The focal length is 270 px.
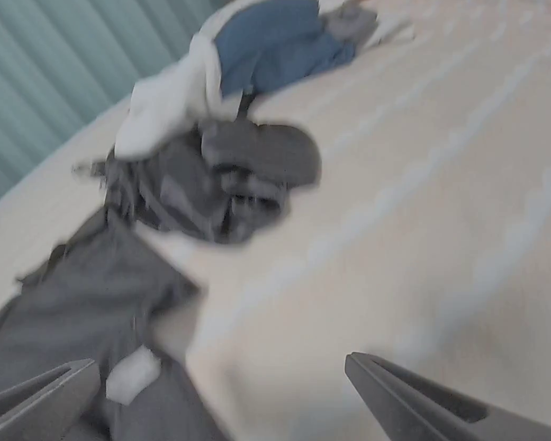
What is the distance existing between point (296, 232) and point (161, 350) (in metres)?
0.116

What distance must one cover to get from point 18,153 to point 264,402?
68.29 inches

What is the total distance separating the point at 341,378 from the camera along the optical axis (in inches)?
4.63

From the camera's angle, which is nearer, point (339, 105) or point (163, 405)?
point (163, 405)

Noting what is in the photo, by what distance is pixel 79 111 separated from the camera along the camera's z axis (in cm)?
116.5

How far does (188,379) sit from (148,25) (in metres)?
1.634

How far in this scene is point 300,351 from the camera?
132 millimetres

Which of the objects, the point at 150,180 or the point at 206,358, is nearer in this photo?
the point at 206,358

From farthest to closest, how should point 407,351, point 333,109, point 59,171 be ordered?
point 59,171 → point 333,109 → point 407,351

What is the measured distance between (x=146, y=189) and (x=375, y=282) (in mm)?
203

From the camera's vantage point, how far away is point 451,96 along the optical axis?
231 mm

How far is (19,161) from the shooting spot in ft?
3.549

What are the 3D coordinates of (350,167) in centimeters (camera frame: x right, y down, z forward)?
(5.9, -4.1, 21.4)

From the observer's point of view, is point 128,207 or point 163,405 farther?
point 128,207

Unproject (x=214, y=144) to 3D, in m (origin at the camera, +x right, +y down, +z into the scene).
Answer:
(-0.047, -0.060, 0.208)

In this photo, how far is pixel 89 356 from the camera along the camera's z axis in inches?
5.83

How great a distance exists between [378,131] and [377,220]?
0.101 m

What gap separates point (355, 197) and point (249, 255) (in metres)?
0.083

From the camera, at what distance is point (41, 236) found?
369 mm

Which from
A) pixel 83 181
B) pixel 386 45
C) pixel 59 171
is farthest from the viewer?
pixel 59 171

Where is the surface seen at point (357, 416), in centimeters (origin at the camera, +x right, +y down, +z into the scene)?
(3.9, 8.3, 10.4)

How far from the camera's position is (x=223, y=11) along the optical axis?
865 millimetres

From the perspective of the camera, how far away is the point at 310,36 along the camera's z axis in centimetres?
32.7
